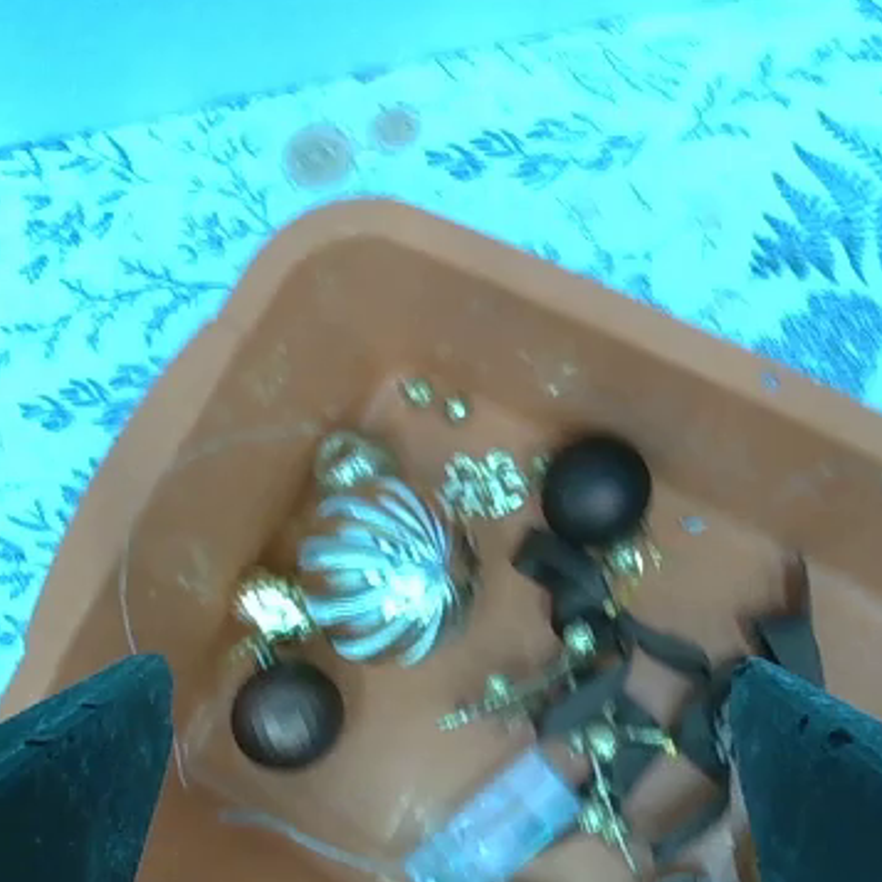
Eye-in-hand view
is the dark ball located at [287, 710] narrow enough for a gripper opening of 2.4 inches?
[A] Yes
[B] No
[A] Yes
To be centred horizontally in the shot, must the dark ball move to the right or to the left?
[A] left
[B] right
[B] right
